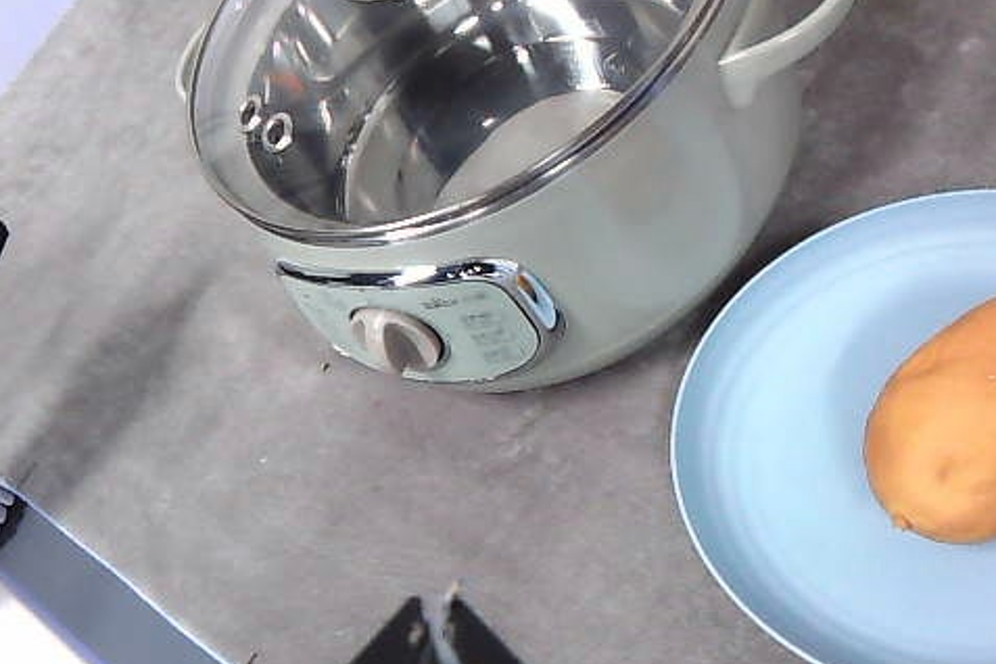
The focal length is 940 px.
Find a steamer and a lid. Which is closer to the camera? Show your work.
Steamer: pixel (585, 214), depth ≈ 33.2 cm
Lid: pixel (462, 67), depth ≈ 47.3 cm
Depths: 33.2 < 47.3
Closer: steamer
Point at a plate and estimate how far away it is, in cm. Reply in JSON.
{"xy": [792, 504], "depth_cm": 36.5}
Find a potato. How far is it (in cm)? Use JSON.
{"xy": [986, 420], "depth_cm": 29.8}
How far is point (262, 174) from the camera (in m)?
0.406
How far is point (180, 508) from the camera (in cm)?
50.8
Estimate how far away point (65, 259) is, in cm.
65.4
